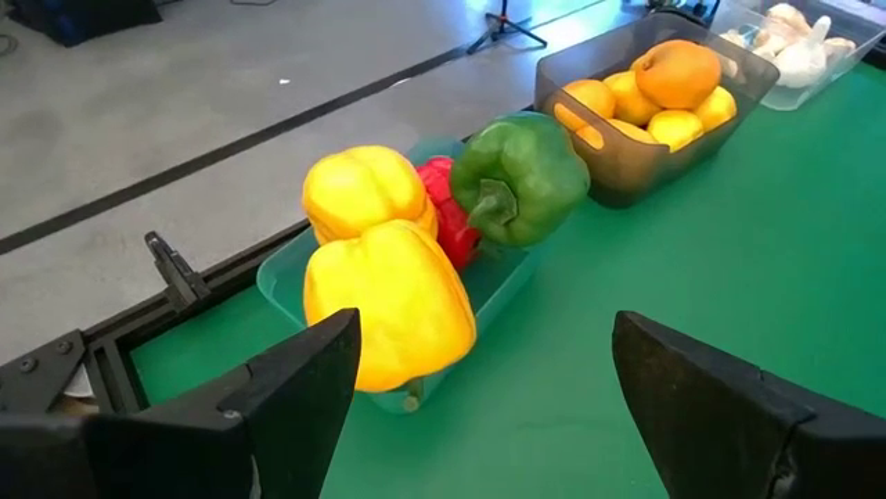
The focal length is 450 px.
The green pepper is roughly 7.7 centimetres across.
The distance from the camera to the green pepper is 24.8 centimetres.
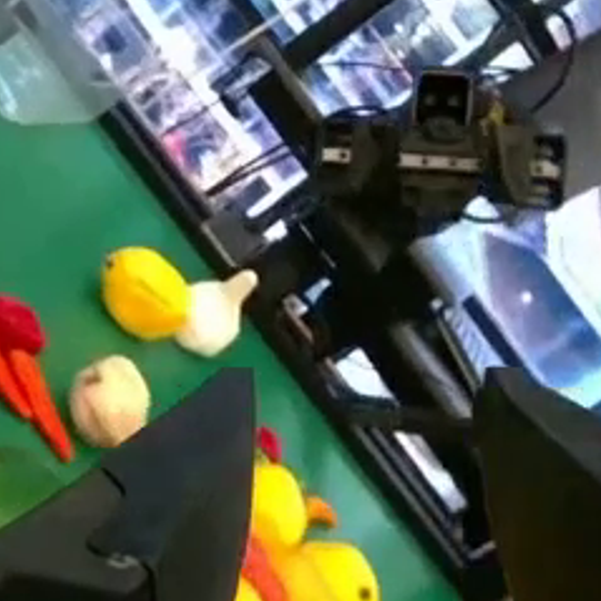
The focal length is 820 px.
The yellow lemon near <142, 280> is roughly 5.5 centimetres across.
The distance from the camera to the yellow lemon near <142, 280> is 50.6 centimetres.
